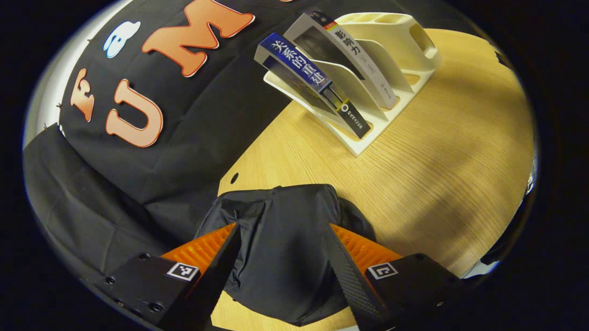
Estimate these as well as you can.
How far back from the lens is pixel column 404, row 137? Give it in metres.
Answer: 0.242 meters
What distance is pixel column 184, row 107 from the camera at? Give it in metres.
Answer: 0.557 meters
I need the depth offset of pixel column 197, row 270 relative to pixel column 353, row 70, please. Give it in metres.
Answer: -0.206 meters
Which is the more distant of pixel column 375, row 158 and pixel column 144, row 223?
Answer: pixel column 144, row 223
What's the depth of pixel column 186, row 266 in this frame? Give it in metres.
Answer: 0.061 meters
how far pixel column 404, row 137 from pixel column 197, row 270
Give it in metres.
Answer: 0.315 meters
